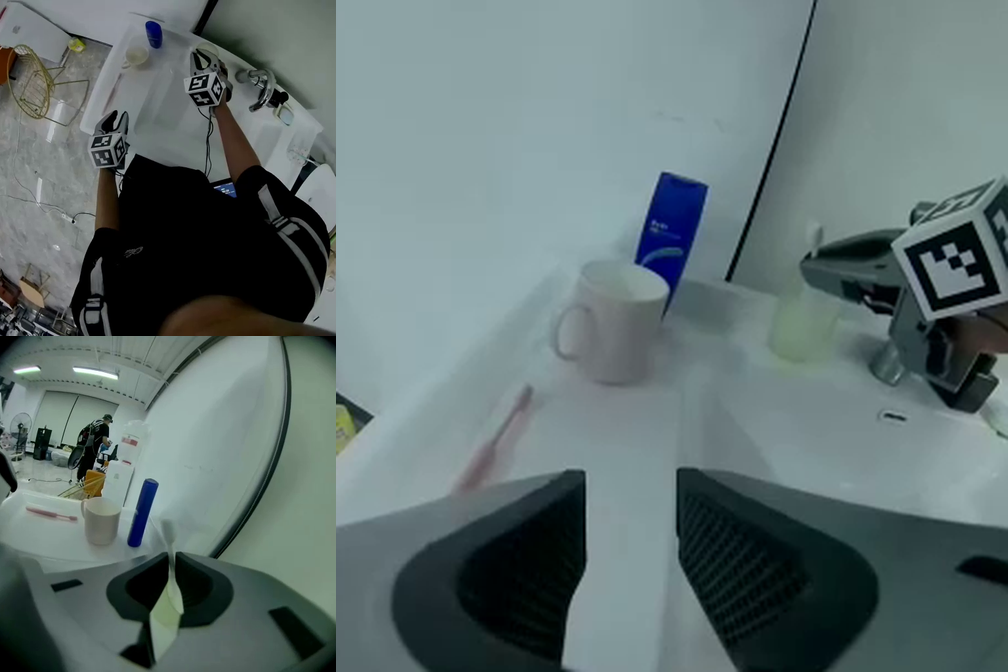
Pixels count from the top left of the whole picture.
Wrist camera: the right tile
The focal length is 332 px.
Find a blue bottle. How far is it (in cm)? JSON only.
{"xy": [671, 230], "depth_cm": 33.6}
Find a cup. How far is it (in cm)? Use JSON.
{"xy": [801, 323], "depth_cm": 35.6}
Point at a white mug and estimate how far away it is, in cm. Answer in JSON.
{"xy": [611, 323], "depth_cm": 26.7}
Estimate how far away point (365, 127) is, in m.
0.48
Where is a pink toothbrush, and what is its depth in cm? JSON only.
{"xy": [491, 434], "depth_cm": 22.1}
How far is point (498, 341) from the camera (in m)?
0.29
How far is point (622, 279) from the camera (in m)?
0.33
